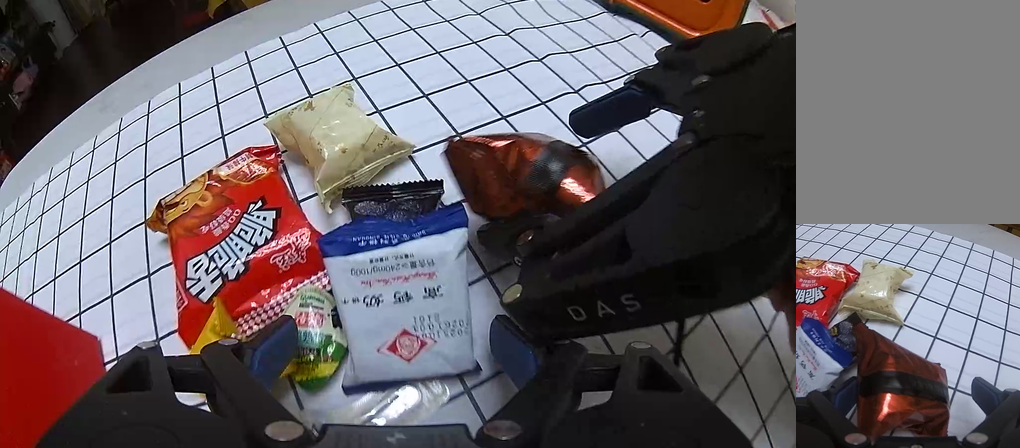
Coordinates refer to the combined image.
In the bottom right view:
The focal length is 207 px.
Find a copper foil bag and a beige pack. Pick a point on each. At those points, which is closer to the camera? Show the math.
Copper foil bag: at (900, 378), depth ≈ 12.1 cm
Beige pack: at (875, 292), depth ≈ 20.0 cm
Depths: 12.1 < 20.0
Answer: copper foil bag
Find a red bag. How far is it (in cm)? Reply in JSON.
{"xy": [811, 292], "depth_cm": 20.9}
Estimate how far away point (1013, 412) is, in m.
0.07
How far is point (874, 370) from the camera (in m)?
0.12
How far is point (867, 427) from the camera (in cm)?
10.4
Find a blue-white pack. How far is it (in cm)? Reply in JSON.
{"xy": [811, 359], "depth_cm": 15.0}
